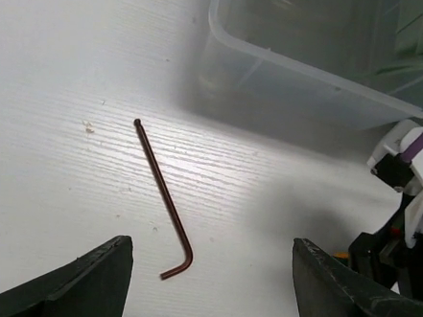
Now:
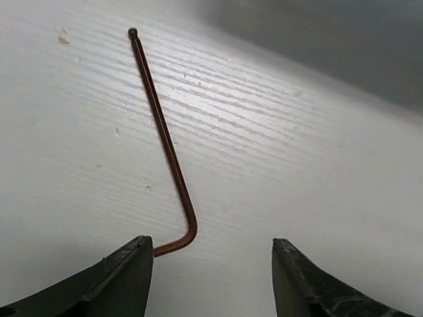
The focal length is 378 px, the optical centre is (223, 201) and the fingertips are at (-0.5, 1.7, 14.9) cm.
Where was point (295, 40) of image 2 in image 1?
[250, 117]
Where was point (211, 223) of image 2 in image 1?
[202, 251]
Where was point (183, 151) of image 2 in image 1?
[178, 200]
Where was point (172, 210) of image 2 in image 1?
[173, 243]
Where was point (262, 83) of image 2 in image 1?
[229, 148]
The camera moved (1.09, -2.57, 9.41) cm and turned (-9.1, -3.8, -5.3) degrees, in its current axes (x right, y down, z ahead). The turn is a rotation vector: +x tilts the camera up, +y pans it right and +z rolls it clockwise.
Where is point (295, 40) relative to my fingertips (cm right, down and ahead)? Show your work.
In image 1: (250, 117)
Lens distortion: small
With the camera's turn undone = (250, 117) rotated by (9.1, 3.8, 5.3) degrees = (288, 55)
Shift in y = 55 - 40 = 15 px
Pixels from centre = 55 - 201 = -146 px
Depth = (focal length * move down - pixels from centre * move ahead) / shift = (378 * (-2.57) - (-146) * 9.41) / 15 = (-971.46 - (-1373.86)) / 15 = 402.4 / 15 = 26.8 cm
Right of the camera ~ 5.1 cm
Down from the camera ~ -11.6 cm
Offset = (right, down, depth) - fingertips = (5.1, -11.6, 26.8) - (-0.5, 1.7, 14.9) = (5.6, -13.3, 11.9) cm
Between the fingers? no
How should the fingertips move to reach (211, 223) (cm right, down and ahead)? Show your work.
In image 1: (202, 251)
Lens distortion: small
With the camera's turn undone = (202, 251) rotated by (9.1, 3.8, 5.3) degrees = (225, 190)
Shift in y = 190 - 223 = -33 px
Pixels from centre = 190 - 201 = -11 px
Depth = (focal length * move down - pixels from centre * move ahead) / shift = (378 * (-2.57) - (-11) * 9.41) / (-33) = (-971.46 - (-103.51)) / (-33) = -867.95 / (-33) = 26.3 cm
Right of the camera = (x - centre x) * depth / focal length = (211 - 223) * 26.3 / 378 = -0.8 cm
Down from the camera = (y - centre y) * depth / focal length = (223 - 201) * 26.3 / 378 = 1.5 cm
Offset = (right, down, depth) - fingertips = (-0.8, 1.5, 26.3) - (-0.5, 1.7, 14.9) = (-0.3, -0.2, 11.4) cm
Between the fingers? no
